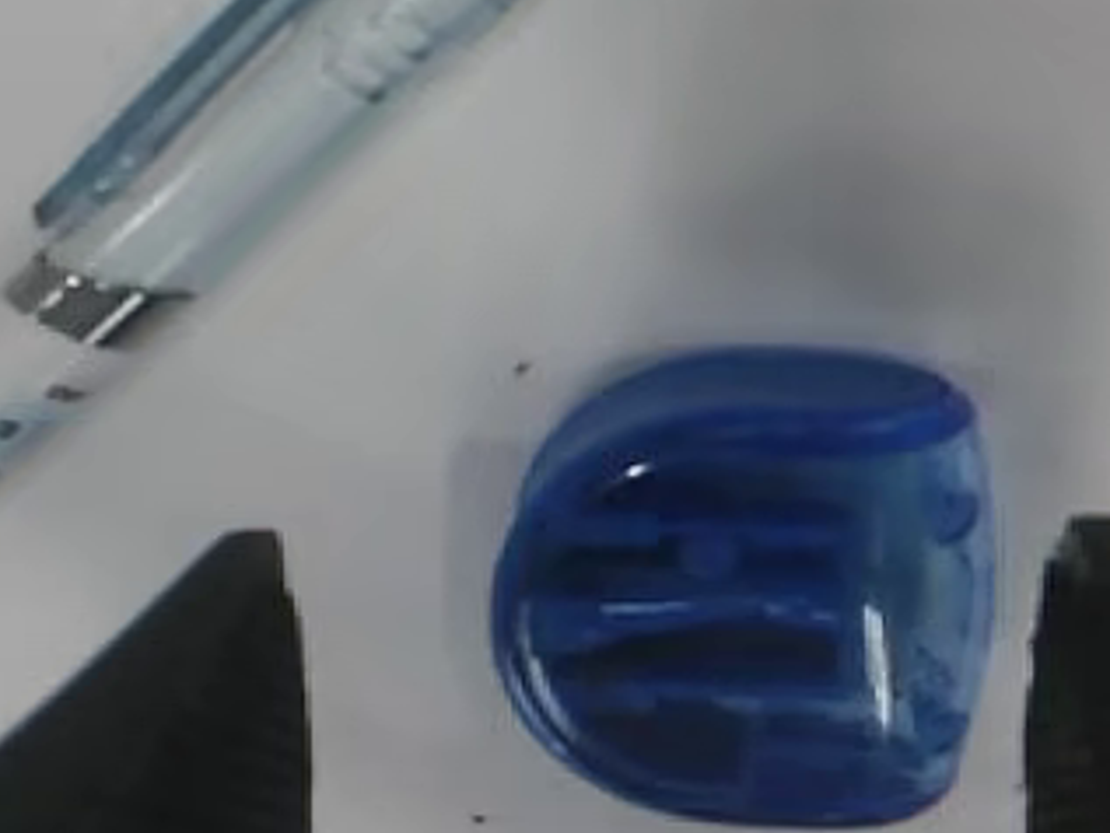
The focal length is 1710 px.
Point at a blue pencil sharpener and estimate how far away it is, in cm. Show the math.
Pixel: (744, 589)
Edge pixels: (491, 586), (992, 586)
Apparent size = 992 - 491 = 501 px
True size ≈ 4.1 cm
Distance = focal length * true size / apparent size = 1710 * 4.1 / 501 = 14.0 cm
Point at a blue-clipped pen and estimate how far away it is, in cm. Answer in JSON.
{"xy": [145, 246], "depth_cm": 14.2}
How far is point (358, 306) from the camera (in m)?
0.15
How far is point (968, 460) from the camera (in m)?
0.14
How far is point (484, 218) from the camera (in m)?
0.15
